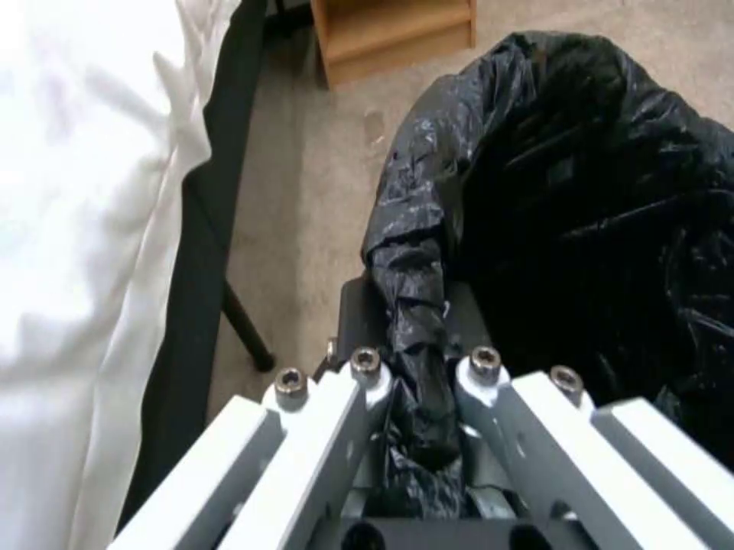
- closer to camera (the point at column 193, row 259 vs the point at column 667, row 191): The point at column 667, row 191.
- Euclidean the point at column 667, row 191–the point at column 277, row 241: 26.0 in.
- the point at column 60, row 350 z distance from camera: 5.5 in.
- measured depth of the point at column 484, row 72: 5.4 in.
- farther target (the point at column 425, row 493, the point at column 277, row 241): The point at column 277, row 241.
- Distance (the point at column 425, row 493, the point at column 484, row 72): 4.4 in.
